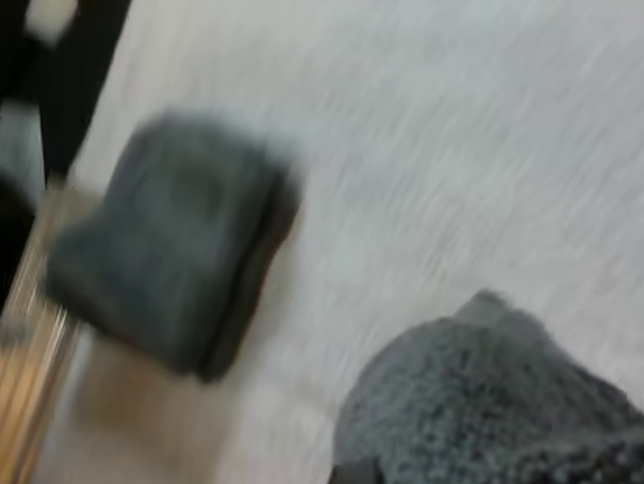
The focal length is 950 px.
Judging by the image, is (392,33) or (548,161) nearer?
(548,161)

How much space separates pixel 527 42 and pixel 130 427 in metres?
0.350

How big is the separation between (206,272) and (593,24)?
25.1cm

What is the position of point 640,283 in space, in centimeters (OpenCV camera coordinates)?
(14.8, 1.9, 43.7)

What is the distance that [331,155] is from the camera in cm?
57.7

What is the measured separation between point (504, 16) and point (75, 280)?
11.95 inches

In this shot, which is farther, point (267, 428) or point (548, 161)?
point (267, 428)

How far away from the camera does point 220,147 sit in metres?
0.560

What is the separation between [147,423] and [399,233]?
22.1 centimetres

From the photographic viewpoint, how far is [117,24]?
115.9 centimetres

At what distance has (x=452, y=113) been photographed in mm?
529

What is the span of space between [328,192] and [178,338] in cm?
12.3

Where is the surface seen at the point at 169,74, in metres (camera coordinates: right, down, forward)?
(-0.108, -0.119, 0.695)

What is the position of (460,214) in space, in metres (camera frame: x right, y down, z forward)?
(0.074, -0.015, 0.509)

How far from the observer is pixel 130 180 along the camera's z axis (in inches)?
25.00

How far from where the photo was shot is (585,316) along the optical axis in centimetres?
45.0

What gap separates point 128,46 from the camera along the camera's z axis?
733 millimetres

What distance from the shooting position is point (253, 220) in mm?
557

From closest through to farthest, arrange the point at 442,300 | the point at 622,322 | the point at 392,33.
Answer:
the point at 622,322 → the point at 442,300 → the point at 392,33

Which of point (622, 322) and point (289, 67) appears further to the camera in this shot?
point (289, 67)

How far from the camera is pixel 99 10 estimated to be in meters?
1.189

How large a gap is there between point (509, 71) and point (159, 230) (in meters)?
0.234

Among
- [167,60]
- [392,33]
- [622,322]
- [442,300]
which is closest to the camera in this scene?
[622,322]
